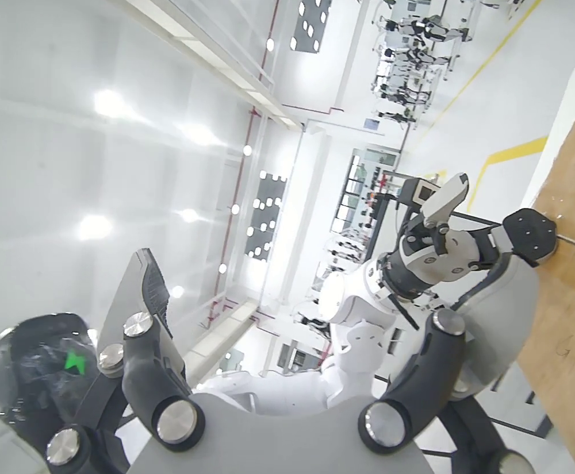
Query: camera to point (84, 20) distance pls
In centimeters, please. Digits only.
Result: 324.1
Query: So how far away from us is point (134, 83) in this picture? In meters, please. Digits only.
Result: 4.022
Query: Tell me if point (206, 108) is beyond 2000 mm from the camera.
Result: yes
